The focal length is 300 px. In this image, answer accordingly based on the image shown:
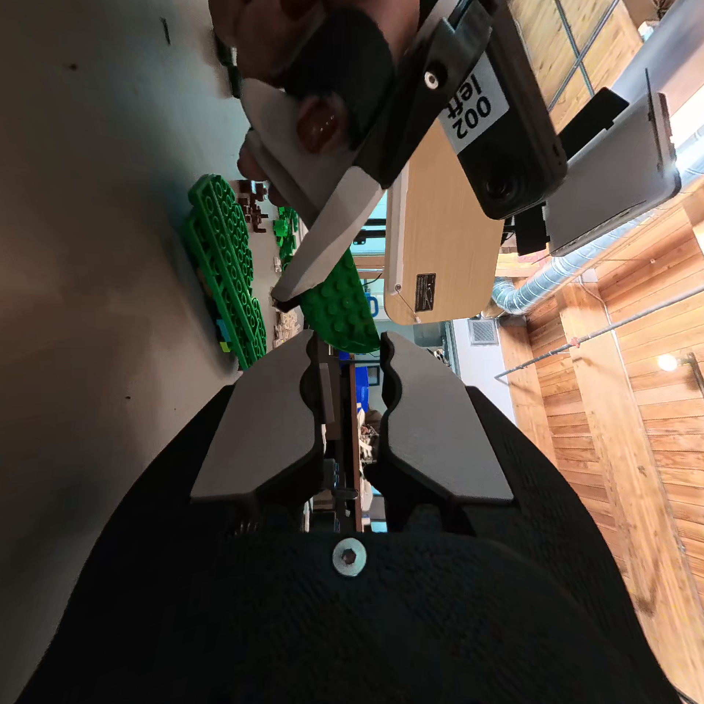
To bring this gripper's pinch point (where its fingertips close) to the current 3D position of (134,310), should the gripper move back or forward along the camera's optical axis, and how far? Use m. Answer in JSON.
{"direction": "back", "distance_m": 0.048}

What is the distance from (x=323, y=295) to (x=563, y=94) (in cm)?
499.6

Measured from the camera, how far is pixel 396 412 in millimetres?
85

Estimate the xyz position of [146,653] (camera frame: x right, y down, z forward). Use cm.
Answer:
(-2.8, 4.1, 4.0)

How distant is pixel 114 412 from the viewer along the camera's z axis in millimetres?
87

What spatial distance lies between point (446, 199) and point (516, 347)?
424.0 centimetres

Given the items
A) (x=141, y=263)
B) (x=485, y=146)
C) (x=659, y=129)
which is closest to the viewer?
(x=141, y=263)

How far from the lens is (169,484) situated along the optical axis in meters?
0.07

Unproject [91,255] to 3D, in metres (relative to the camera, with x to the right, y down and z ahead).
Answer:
(-0.070, -0.026, 0.080)

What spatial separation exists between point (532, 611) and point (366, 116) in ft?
0.43

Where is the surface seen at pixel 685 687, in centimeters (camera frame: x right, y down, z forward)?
(237.9, 239.2, 210.7)

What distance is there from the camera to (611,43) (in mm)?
2758

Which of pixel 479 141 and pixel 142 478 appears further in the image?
pixel 479 141

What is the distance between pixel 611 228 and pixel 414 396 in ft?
2.64

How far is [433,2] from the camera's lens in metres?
0.12

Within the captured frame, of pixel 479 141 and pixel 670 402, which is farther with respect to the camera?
pixel 670 402

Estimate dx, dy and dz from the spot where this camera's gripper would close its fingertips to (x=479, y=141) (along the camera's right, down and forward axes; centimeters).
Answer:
(7.2, -11.0, 2.0)

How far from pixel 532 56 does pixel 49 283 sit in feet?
19.41

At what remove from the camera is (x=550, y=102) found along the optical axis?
11.866ft

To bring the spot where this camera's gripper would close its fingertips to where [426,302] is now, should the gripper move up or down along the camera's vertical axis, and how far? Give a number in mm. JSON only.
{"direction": "up", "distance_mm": 85}

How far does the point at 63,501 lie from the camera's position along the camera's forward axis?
7.0cm

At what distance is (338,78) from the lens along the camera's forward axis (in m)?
0.09

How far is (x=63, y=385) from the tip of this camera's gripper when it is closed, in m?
0.10

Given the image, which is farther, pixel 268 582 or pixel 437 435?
pixel 437 435

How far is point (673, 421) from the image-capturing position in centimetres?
238.5

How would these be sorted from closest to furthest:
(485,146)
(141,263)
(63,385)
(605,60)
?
(63,385)
(141,263)
(485,146)
(605,60)

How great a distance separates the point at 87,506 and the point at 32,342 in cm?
4.4
